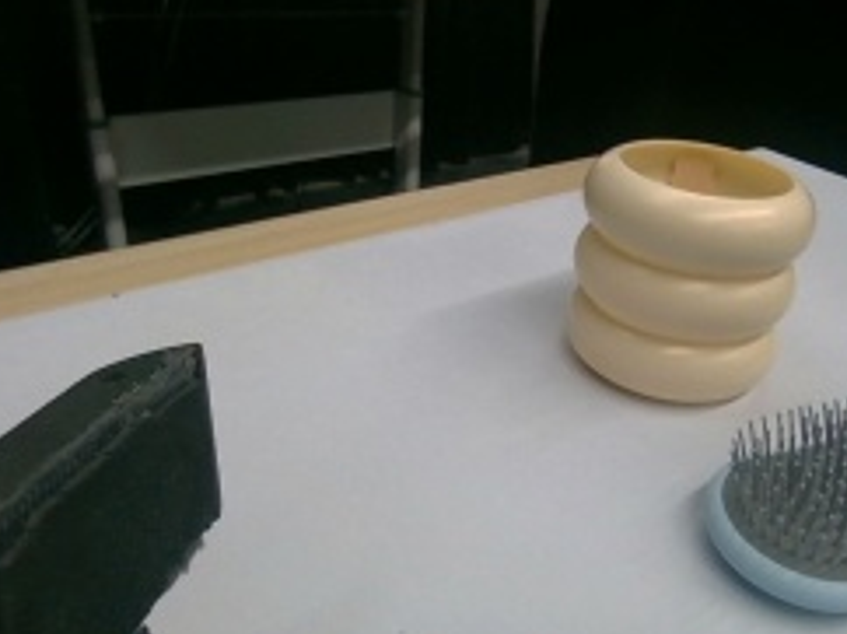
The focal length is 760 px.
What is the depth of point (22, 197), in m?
1.260
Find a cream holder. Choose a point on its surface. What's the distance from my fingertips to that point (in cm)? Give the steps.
Where the fingertips would meet: at (582, 372), depth ≈ 11.4 cm
Cream holder: at (694, 236), depth ≈ 30.3 cm
Forward = object depth - fingertip depth = 30.3 - 11.4 = 18.9 cm
Right of the fingertips ≈ 6.1 cm
Down from the fingertips ≈ -4.2 cm
Distance = √(forward² + right² + down²) = √(18.9² + 6.1² + (-4.2)²) = 20.3 cm
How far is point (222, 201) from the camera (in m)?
2.051
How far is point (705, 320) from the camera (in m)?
0.319
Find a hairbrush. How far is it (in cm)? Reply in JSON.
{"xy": [834, 530], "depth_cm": 25.2}
